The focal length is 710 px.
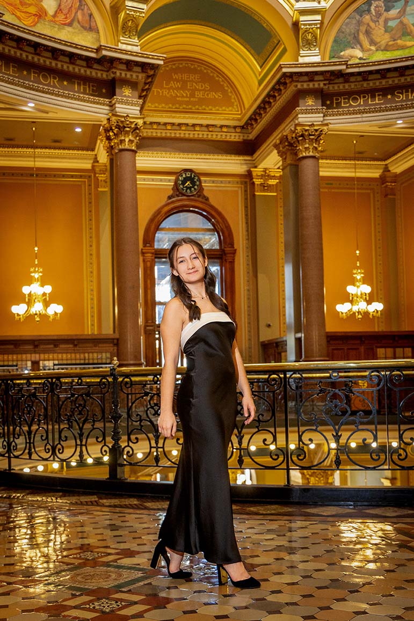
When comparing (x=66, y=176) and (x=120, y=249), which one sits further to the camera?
(x=66, y=176)

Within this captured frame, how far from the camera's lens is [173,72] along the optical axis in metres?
18.2

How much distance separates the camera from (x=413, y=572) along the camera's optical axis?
12.5ft

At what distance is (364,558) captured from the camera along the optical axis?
4141 mm

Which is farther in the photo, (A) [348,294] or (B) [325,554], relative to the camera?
(A) [348,294]

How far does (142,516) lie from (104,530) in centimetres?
59

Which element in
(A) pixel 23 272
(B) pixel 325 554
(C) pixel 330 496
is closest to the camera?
(B) pixel 325 554

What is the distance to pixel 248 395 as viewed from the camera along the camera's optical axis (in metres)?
3.95

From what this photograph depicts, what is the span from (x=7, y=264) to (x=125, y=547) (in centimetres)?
1336

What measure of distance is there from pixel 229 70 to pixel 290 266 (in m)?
6.17

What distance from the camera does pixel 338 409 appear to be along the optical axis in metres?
6.50

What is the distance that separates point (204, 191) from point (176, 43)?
3681 millimetres

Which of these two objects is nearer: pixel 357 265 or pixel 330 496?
pixel 330 496

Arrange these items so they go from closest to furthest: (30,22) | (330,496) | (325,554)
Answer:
1. (325,554)
2. (330,496)
3. (30,22)

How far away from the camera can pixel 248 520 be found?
17.8 ft

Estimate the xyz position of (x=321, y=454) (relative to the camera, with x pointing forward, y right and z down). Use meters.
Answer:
(9.63, 1.55, 1.95)

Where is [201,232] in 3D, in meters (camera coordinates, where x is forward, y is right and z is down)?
(18.27, -0.15, -2.01)

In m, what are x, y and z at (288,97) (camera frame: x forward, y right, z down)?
(15.02, 1.71, -4.49)

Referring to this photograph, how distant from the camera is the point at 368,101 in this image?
15.0 m

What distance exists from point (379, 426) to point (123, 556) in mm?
9947

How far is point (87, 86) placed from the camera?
537 inches

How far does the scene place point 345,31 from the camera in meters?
15.3

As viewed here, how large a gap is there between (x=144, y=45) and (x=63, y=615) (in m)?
15.7
